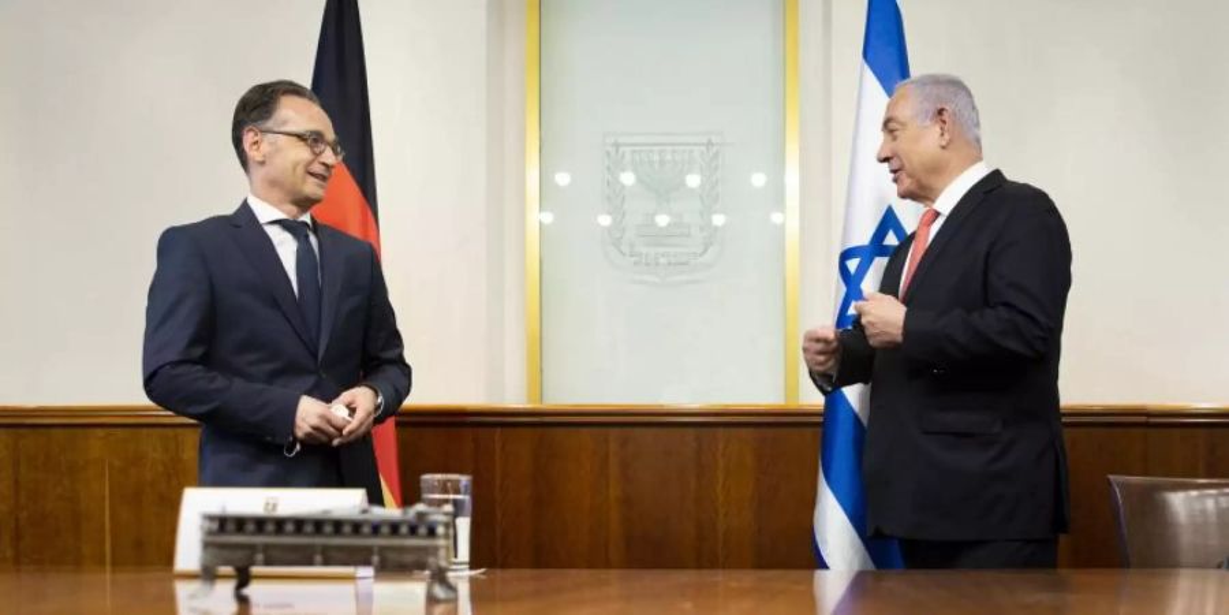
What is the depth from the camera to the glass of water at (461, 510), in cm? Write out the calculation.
Opposite edges: (454, 473), (454, 570)
True size parallel to the image plane: about 14.5 cm
Apparent size = 570 - 473 = 97 px
Focal length: about 1470 px
Distance from the camera = focal length * true size / apparent size = 1470 * 14.5 / 97 = 219.7 cm
